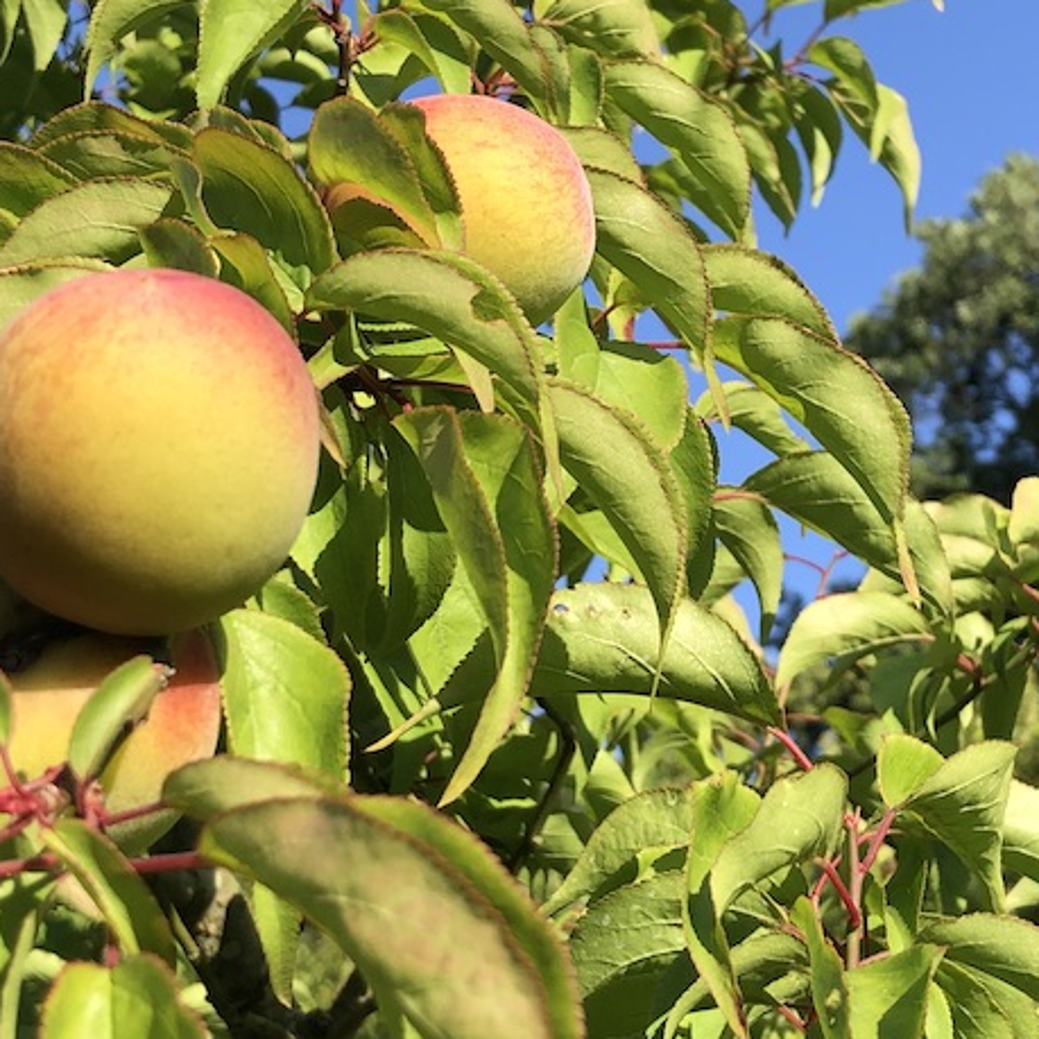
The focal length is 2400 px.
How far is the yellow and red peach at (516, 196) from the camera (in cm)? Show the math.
Opposite edges: (468, 94), (543, 322)
Physical size ≈ 3.4 cm
Size in the image = sqrt((543 - 468)^2 + (322 - 94)^2) = 240 px
Depth = focal length * physical size / size in the image = 2400 * 3.4 / 240 = 34.0 cm
